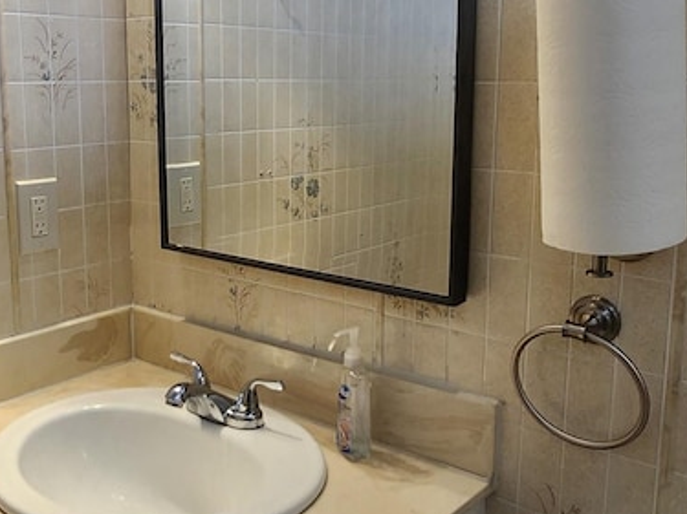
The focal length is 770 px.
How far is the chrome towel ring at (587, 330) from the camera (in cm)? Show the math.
Edges: (573, 302), (627, 445)
True size ~ 18.8 cm
Size in pixels = sqrt((627 - 573)**2 + (445 - 302)**2) = 153 px
Distance from the camera = focal length * true size / size in pixels = 770 * 18.8 / 153 = 94.6 cm
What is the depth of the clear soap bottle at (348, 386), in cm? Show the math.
Edges: (347, 328), (356, 460)
True size ~ 19.4 cm
Size in pixels = sqrt((356 - 347)**2 + (460 - 328)**2) = 132 px
Distance from the camera = focal length * true size / size in pixels = 770 * 19.4 / 132 = 113.2 cm
